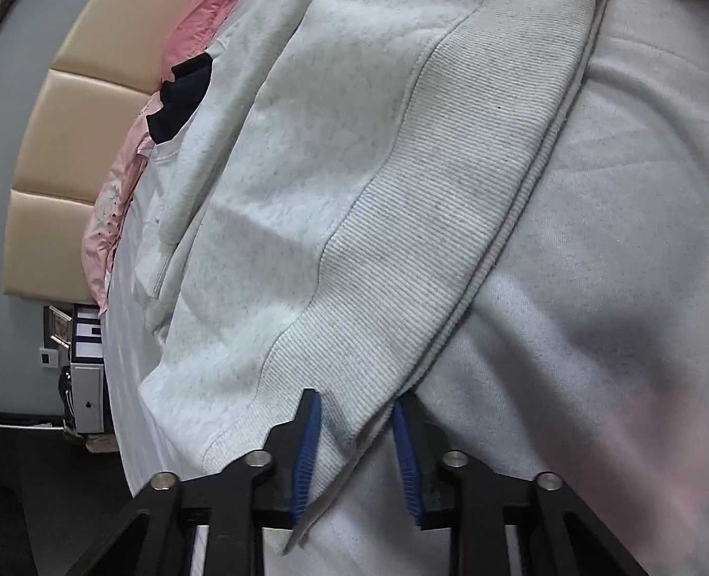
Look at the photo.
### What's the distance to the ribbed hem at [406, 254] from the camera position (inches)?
About 4.5 in

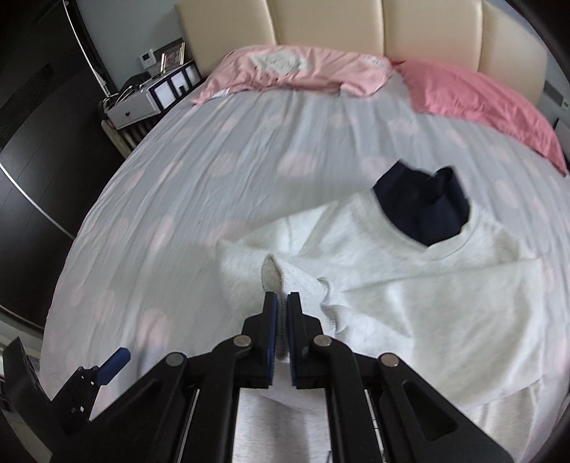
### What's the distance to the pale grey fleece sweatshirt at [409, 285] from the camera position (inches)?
About 8.9 in

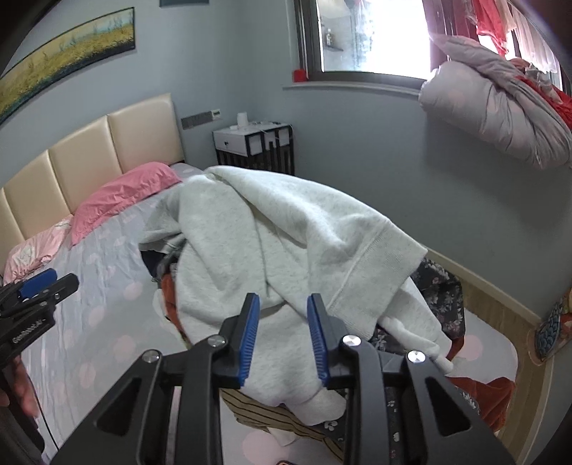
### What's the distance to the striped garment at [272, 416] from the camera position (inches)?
About 9.0 in

